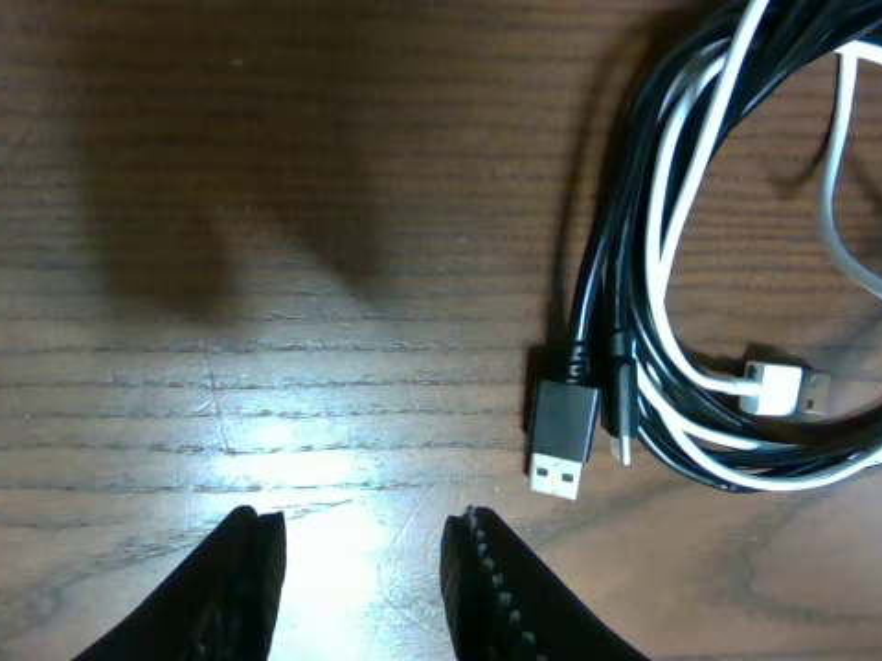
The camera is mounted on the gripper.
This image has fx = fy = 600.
If the white plug at [774, 388] had been mistakenly moved to exactly where the black USB plug at [563, 432] is, which way would it need to go back in the image, left or right?
A. left
B. right
Answer: B
When passing the white plug at [774, 388] over to the black USB plug at [563, 432], does the object travel leftward in the photo?
A. no
B. yes
Answer: B
